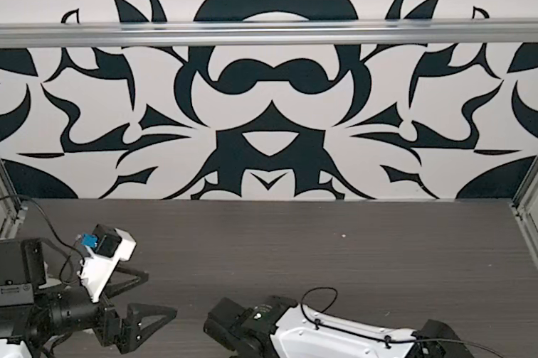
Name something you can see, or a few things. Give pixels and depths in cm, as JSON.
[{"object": "aluminium horizontal frame bar", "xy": [55, 33], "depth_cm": 94.9}]
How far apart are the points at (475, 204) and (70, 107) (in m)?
0.917
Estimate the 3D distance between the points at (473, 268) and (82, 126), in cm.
86.3
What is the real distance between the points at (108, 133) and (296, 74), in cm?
40.5
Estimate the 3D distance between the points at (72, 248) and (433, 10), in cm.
74.1
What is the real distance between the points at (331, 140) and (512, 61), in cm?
36.5
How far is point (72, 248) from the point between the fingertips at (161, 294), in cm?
15.8
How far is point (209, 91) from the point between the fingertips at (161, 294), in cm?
48.7
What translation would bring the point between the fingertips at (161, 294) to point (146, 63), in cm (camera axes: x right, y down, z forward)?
-6.7, -41.5, 24.9
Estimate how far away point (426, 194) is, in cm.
127.2
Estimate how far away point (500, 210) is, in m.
1.256
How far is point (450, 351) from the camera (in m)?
0.561
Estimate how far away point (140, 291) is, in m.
0.775
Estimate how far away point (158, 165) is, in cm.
119.8
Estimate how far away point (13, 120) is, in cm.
109.4
